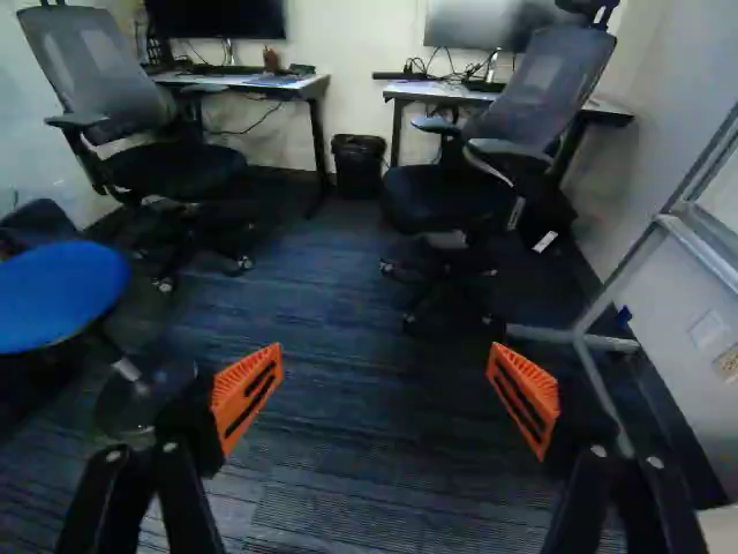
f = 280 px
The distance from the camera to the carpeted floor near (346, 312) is 1.30m.
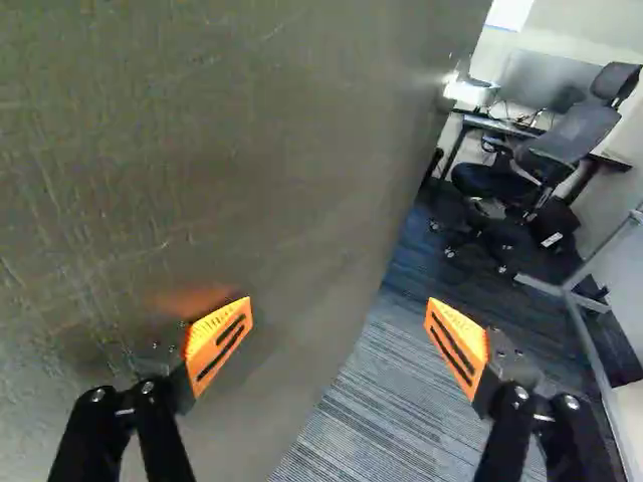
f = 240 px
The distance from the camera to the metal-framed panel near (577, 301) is 1.43m.
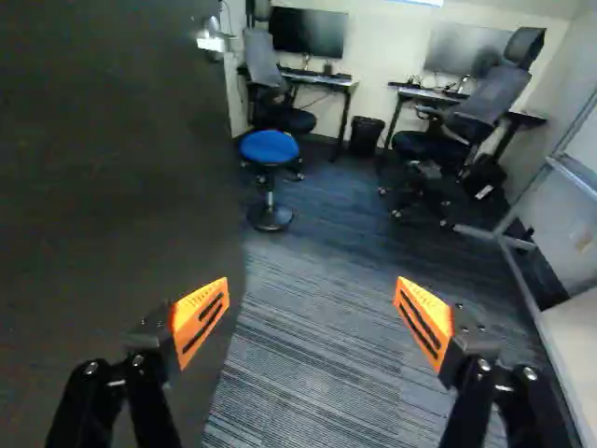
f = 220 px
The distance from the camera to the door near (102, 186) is 0.28m.
